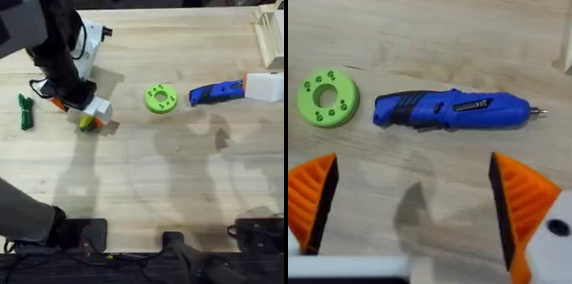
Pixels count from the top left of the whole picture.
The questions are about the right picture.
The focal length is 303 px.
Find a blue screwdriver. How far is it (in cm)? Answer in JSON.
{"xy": [451, 109], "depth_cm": 38.7}
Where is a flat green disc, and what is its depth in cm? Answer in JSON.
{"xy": [328, 98], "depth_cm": 45.7}
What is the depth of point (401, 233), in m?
0.40
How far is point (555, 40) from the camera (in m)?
0.43
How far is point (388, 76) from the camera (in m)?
0.46
